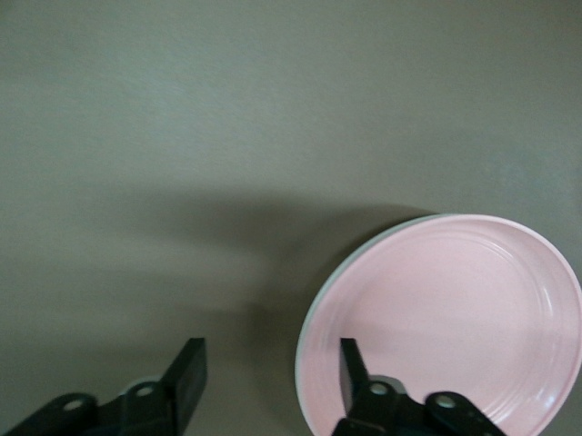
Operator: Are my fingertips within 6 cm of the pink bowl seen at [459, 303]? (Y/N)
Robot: N
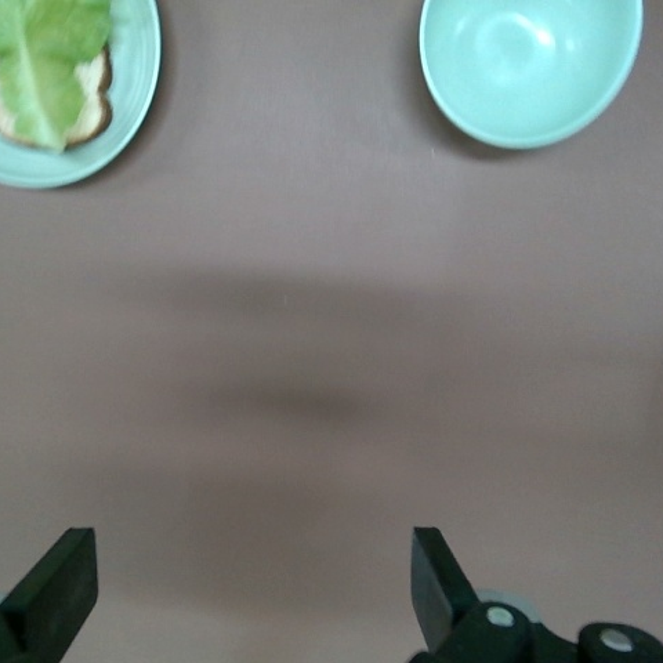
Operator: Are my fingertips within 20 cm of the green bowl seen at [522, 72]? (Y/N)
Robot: N
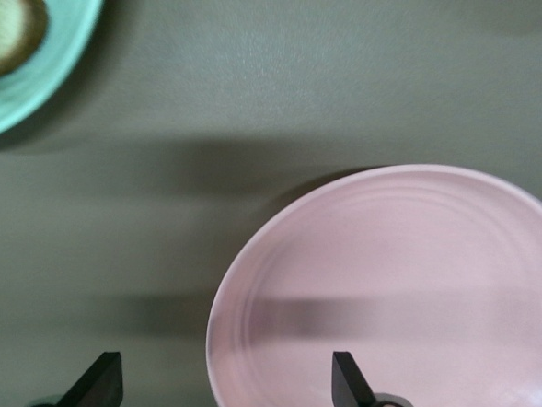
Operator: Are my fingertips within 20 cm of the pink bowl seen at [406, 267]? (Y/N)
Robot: Y
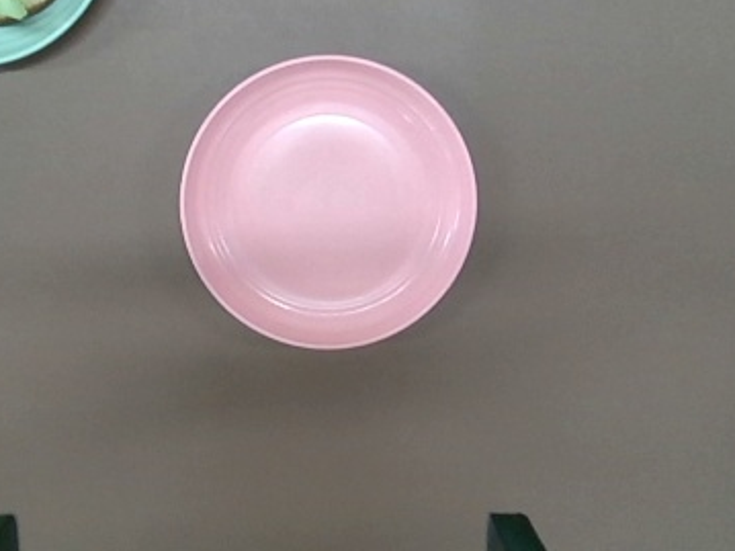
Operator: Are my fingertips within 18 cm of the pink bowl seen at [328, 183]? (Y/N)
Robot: N
